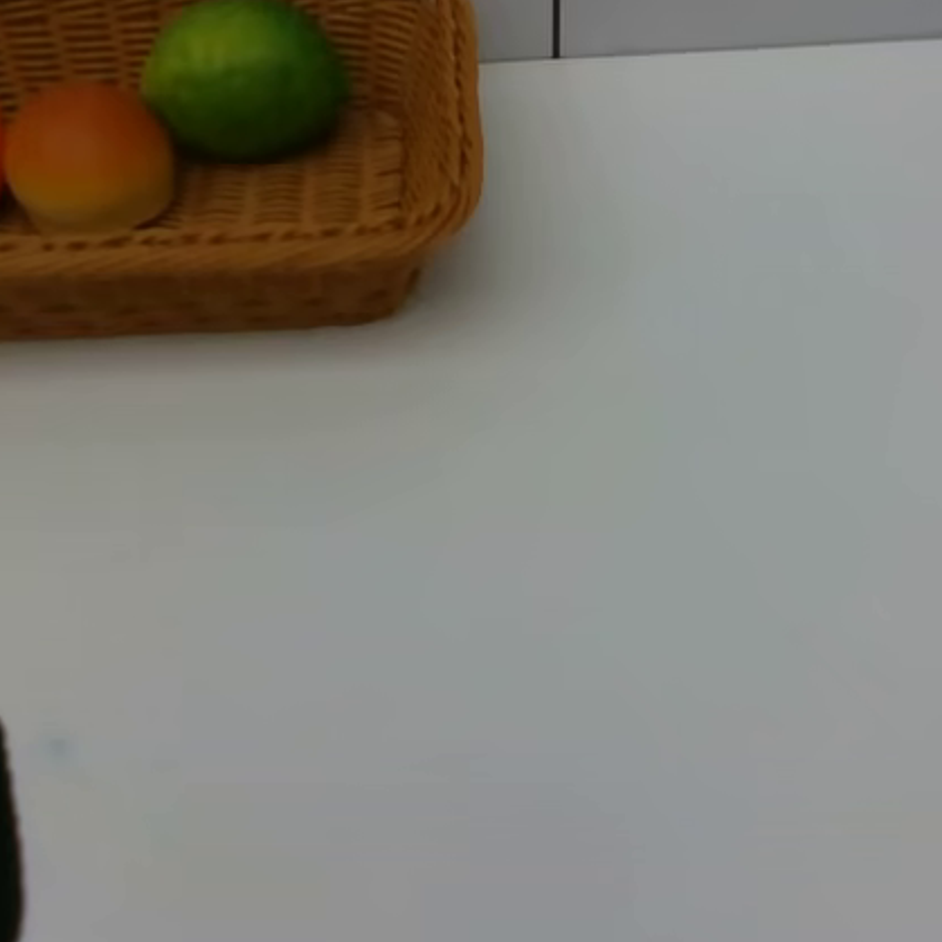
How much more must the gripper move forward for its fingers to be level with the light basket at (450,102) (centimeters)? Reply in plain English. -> Around 44.6 cm forward.
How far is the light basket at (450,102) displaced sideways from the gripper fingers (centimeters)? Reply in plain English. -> Should be 0.9 cm left.
